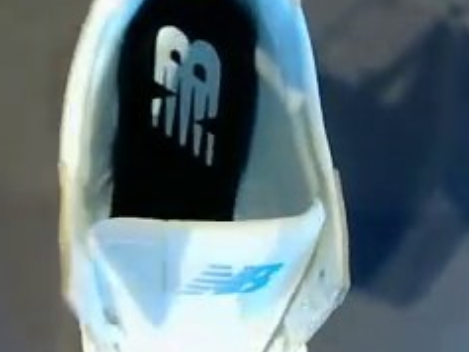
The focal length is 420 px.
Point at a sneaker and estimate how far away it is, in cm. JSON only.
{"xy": [167, 113], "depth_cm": 17.7}
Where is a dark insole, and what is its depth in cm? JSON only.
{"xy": [188, 44], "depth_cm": 16.8}
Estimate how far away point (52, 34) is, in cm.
20.4
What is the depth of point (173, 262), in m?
0.106
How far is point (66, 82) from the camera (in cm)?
21.0
